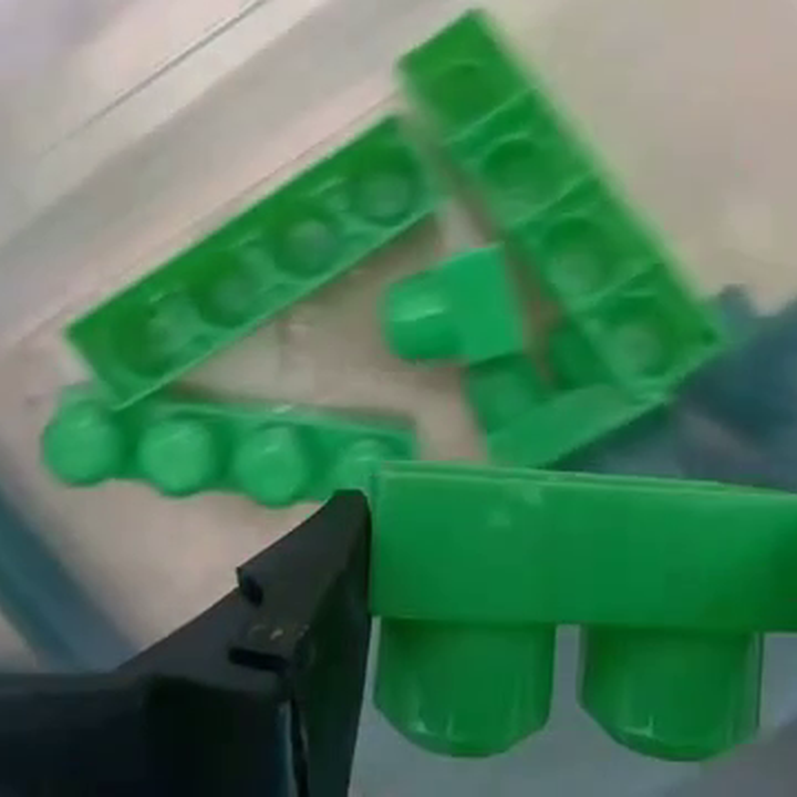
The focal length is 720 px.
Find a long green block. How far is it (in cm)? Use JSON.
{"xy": [508, 545], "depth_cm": 9.7}
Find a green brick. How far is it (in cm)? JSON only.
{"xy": [271, 452], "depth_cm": 24.8}
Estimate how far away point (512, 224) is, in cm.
22.0
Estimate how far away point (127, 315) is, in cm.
24.5
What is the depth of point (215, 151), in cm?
26.1
